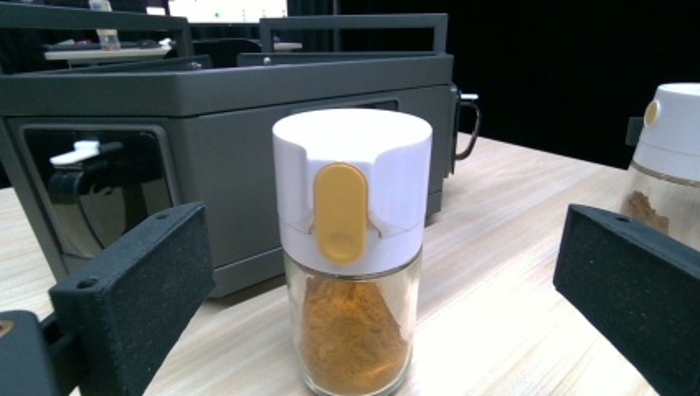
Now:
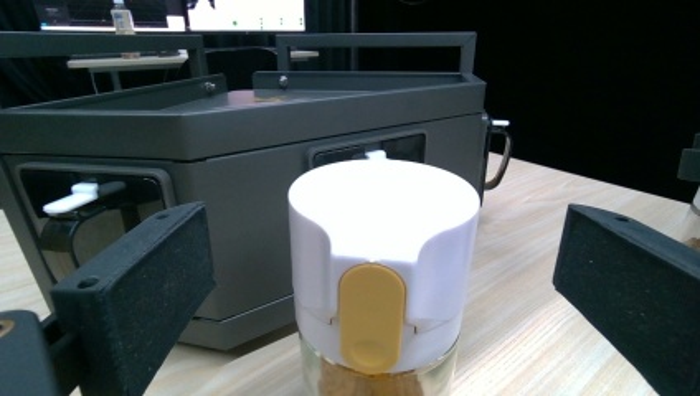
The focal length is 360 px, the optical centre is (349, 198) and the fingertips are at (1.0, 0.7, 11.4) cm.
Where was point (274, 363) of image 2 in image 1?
[265, 309]
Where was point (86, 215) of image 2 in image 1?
[89, 168]
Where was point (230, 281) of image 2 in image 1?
[224, 231]
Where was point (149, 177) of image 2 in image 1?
[146, 131]
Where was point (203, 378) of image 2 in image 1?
[199, 323]
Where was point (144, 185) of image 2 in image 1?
[141, 141]
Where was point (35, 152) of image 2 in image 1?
[37, 114]
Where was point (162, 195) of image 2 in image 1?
[159, 148]
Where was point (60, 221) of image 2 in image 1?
[64, 173]
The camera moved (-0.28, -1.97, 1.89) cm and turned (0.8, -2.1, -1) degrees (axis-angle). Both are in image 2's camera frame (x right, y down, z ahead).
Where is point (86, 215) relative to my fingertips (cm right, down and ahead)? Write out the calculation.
Same point in image 1: (89, 168)
Lens distortion: small
Without the rotation = (89, 168) rotated by (-0.8, 2.1, 1) degrees = (109, 169)
Disparity in y = 169 − 215 = -46 px
Pixels from centre = 169 − 198 = -29 px
Depth = (focal length × move down − pixels from centre × move ahead) ÷ disparity = (360 × (-1.97) − (-29) × 1.89) ÷ (-46) = (-709.2 − (-54.81)) ÷ (-46) = -654.39 ÷ (-46) = 14.2 cm
Right of the camera = (x − centre x) × depth ÷ focal length = (86 − 349) × 14.2 ÷ 360 = -10.4 cm
Down from the camera = (y − centre y) × depth ÷ focal length = (215 − 198) × 14.2 ÷ 360 = 0.7 cm
Offset = (right, down, depth) − fingertips = (-10.4, 0.7, 14.2) − (1.0, 0.7, 11.4) = (-11.4, 0.0, 2.8) cm
If I closed now, would that point be between the fingertips? no
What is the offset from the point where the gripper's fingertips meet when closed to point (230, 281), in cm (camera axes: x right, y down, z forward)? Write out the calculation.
Same point in image 1: (224, 231)
Lens distortion: small
Without the rotation = (224, 231) rotated by (-0.8, 2.1, 1) degrees = (238, 234)
Disparity in y = 234 − 281 = -47 px
Pixels from centre = 234 − 198 = 36 px
Depth = (focal length × move down − pixels from centre × move ahead) ÷ disparity = (360 × (-1.97) − 36 × 1.89) ÷ (-47) = (-709.2 − 68.04) ÷ (-47) = -777.24 ÷ (-47) = 16.5 cm
Right of the camera = (x − centre x) × depth ÷ focal length = (230 − 349) × 16.5 ÷ 360 = -5.5 cm
Down from the camera = (y − centre y) × depth ÷ focal length = (281 − 198) × 16.5 ÷ 360 = 3.8 cm
Offset = (right, down, depth) − fingertips = (-5.5, 3.8, 16.5) − (1.0, 0.7, 11.4) = (-6.5, 3.1, 5.1) cm
If I closed now, would that point be between the fingertips? no
